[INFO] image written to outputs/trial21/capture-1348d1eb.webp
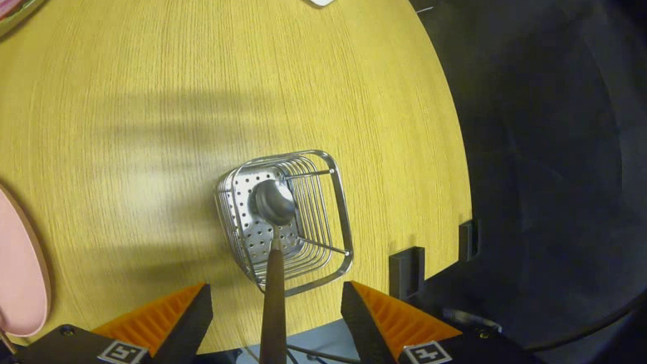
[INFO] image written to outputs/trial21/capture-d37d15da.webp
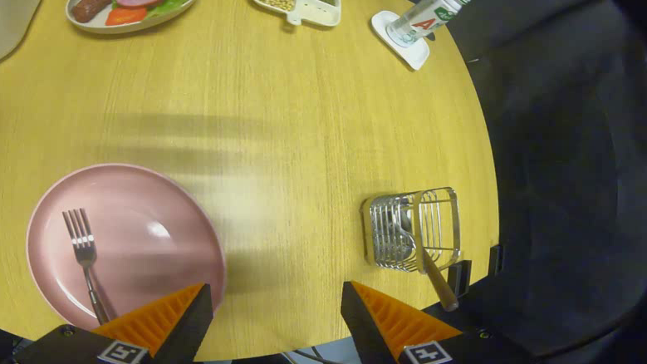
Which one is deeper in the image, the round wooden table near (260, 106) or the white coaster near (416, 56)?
The white coaster.
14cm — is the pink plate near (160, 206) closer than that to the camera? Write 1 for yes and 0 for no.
0
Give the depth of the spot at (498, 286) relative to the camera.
About 88.1cm.
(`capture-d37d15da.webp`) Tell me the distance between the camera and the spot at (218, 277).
About 23.0cm.
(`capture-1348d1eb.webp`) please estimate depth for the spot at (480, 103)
About 67.8cm.
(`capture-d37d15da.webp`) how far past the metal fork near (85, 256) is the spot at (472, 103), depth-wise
About 41.7cm.
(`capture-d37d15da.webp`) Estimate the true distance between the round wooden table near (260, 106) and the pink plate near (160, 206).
About 17.8cm.
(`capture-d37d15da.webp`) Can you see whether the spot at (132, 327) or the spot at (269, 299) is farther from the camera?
The spot at (269, 299).
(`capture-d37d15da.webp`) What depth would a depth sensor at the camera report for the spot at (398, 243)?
About 31.7cm.
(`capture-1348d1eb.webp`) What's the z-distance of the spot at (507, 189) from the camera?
About 69.6cm.
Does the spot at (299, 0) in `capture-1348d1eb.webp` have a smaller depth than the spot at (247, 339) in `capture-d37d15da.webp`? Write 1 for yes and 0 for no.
0
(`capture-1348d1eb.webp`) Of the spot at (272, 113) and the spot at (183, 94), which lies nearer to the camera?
The spot at (183, 94).
